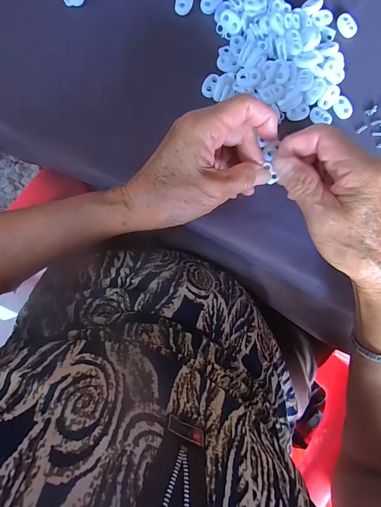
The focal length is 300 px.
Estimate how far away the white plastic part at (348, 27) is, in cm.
29.3
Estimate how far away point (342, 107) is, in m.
0.289
